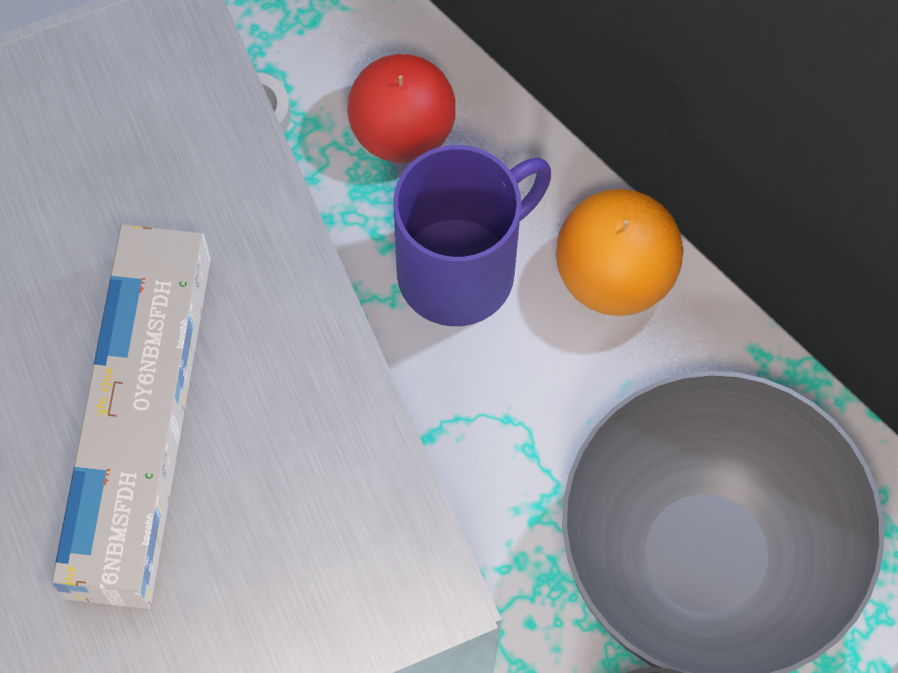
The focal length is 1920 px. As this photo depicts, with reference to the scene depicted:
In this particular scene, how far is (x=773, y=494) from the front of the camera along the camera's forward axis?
1.24m

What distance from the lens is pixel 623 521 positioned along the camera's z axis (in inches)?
48.58

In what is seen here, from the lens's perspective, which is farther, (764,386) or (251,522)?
(764,386)

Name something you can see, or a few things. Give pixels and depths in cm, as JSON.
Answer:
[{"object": "box", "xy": [132, 418], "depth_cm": 98.1}, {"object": "bowl", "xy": [723, 526], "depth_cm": 123.9}]

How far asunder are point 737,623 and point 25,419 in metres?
0.47

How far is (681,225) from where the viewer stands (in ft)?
5.36

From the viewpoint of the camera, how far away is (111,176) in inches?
42.15

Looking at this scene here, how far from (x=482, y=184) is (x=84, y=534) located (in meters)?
0.41

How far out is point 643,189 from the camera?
164.6 cm

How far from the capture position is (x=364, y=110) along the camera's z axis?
4.217ft

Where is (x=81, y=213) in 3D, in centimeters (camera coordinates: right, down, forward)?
(-20.3, -6.8, 106.3)

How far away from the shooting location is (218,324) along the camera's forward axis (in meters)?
1.04

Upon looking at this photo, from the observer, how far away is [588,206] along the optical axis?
1.25 metres

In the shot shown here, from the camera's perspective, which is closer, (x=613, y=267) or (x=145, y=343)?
(x=145, y=343)

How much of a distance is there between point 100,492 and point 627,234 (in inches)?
16.49

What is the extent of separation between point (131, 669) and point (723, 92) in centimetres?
66.5

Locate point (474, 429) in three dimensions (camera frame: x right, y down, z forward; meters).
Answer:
(0.017, 0.062, 1.266)

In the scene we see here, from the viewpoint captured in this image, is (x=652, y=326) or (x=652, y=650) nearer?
(x=652, y=650)
